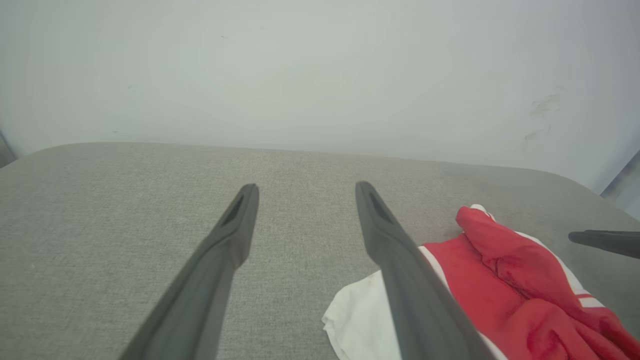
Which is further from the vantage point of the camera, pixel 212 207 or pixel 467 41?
pixel 467 41

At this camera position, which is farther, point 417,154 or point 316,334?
point 417,154

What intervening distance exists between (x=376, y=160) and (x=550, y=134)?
65.7cm

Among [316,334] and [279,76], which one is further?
[279,76]

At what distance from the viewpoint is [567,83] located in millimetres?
632

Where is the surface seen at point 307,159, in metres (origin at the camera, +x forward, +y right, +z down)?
(0.424, -0.019, -0.023)

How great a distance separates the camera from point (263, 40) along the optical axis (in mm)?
502

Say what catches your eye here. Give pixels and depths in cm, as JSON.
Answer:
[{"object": "shirt", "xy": [505, 280], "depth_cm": 23.5}, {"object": "cushion", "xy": [100, 200], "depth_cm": 27.9}, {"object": "pale wall", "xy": [320, 75], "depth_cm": 55.3}]

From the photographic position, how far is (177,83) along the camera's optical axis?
0.529m

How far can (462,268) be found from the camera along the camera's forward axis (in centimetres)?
24.6

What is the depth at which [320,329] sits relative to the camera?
0.192 m

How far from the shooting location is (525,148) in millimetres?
735

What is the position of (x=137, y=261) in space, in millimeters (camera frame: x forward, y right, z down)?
(219, -166, 81)

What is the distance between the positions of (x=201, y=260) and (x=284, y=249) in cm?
19.1

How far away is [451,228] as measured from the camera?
1.006 ft

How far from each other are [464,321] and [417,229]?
0.854 ft

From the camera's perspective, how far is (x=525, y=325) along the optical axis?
0.177 meters

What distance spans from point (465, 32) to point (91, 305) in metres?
0.749
